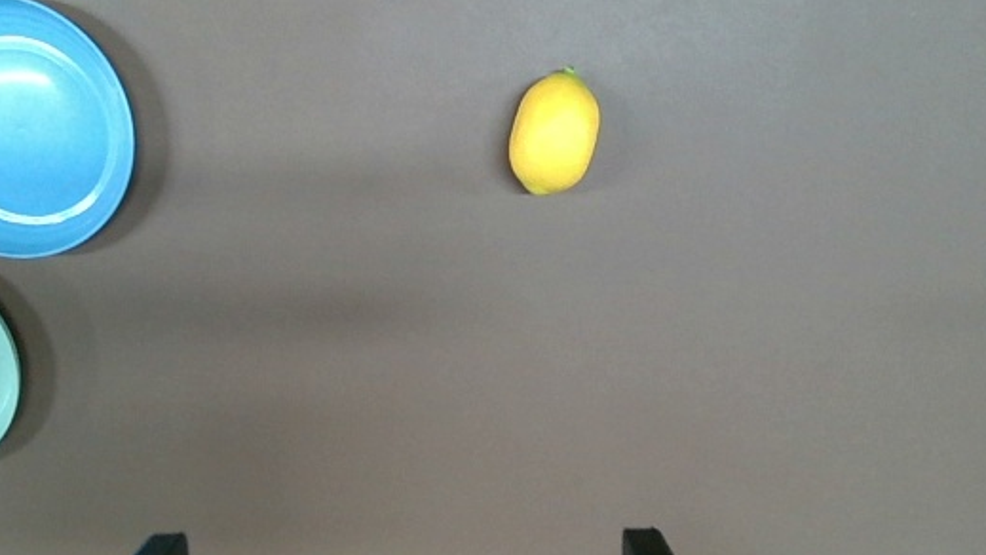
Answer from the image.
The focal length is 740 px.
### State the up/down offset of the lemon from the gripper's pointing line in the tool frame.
11.8 cm up

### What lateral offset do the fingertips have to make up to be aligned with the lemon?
8.2 cm to the right

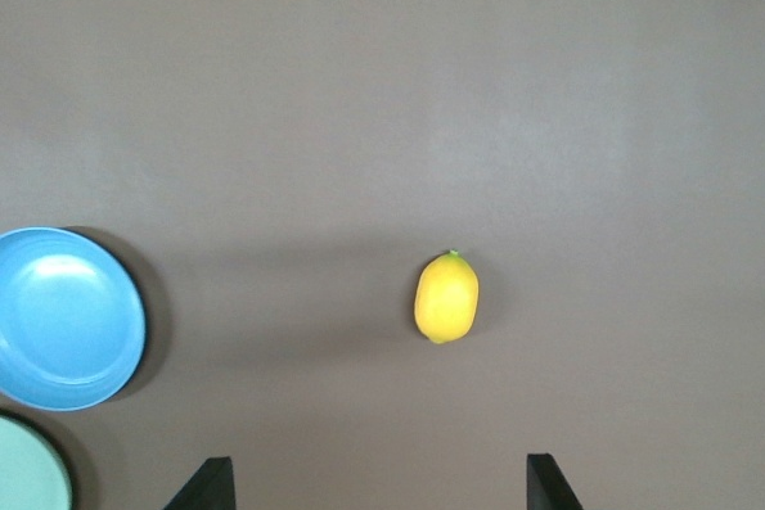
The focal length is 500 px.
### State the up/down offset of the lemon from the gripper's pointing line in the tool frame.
2.0 cm up

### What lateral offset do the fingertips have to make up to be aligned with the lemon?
4.7 cm to the right

